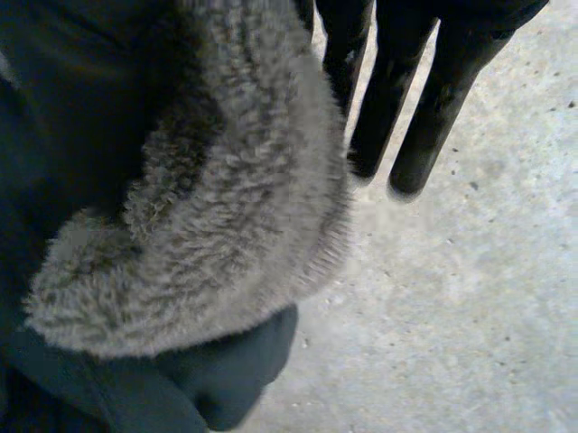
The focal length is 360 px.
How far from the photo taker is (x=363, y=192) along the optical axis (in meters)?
0.506

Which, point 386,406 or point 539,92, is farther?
point 386,406

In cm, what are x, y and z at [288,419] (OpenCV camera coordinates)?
(0.5, 35.0, 60.1)

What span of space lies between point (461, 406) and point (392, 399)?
101 mm

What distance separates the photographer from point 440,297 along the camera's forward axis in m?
0.511

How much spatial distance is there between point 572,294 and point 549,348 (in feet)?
0.276

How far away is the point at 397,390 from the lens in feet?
1.809

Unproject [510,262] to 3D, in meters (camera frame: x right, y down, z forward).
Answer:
(0.307, 0.066, 0.482)

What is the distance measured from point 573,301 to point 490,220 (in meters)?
0.156

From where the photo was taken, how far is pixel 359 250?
1.712 ft

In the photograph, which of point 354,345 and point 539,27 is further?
point 354,345

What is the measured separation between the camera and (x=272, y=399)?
599 mm

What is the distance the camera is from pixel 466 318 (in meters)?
0.509

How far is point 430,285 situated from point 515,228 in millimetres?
135

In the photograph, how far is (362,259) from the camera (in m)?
0.524

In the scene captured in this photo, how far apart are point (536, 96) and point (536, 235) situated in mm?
180

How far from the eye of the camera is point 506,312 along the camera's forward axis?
496mm

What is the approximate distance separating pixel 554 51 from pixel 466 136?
0.134m

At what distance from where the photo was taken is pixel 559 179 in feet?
1.478

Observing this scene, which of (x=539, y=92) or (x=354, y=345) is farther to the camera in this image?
(x=354, y=345)

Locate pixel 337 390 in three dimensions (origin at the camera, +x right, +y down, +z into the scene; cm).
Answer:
(8.3, 28.5, 57.2)
